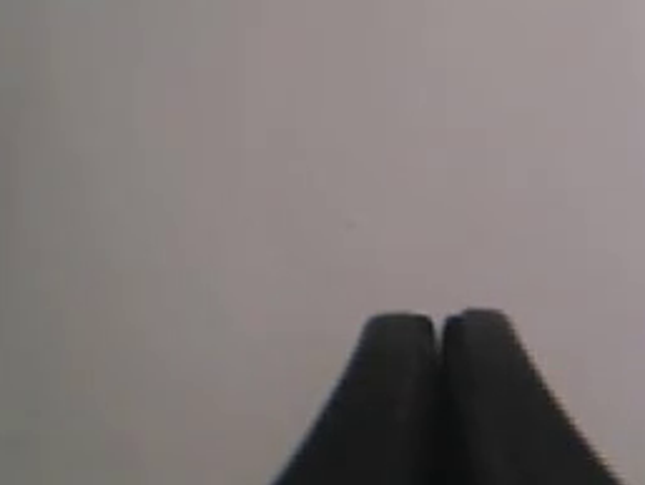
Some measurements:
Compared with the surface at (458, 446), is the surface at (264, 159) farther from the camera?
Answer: yes
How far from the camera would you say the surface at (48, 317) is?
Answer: Somewhere near 0.917 metres.
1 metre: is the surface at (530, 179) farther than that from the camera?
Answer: no
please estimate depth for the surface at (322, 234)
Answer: Roughly 0.865 metres.
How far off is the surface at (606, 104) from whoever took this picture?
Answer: Estimated at 0.809 metres.
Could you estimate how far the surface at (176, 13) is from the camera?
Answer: I'd estimate 0.871 metres.
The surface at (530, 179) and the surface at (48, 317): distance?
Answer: About 0.356 metres, straight-line.
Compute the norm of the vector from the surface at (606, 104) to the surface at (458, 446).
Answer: It comes to 0.740 metres.
